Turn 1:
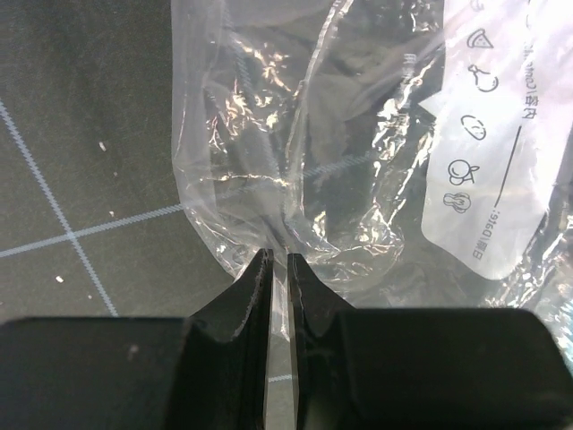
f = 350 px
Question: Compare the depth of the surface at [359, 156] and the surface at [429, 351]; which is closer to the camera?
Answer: The surface at [429, 351].

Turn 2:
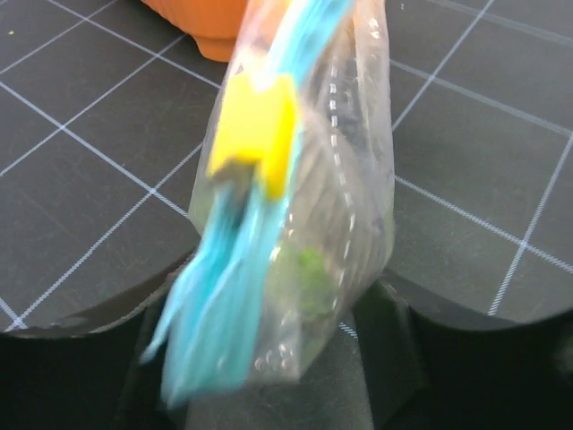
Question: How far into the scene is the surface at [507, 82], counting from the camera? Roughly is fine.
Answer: 27 cm.

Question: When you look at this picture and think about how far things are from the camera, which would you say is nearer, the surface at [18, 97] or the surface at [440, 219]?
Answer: The surface at [440, 219].

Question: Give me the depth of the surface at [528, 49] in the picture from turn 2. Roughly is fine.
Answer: 29 cm.

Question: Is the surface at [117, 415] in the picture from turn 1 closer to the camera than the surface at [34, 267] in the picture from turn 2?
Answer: Yes.

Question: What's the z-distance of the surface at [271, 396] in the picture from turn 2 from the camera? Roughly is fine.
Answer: 18 cm.

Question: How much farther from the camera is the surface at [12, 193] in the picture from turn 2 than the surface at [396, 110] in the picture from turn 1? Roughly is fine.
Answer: 11 cm.

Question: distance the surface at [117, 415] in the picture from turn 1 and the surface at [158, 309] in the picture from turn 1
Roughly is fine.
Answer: 16 cm.

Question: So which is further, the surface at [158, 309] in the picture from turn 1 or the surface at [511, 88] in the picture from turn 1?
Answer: The surface at [158, 309] in the picture from turn 1.

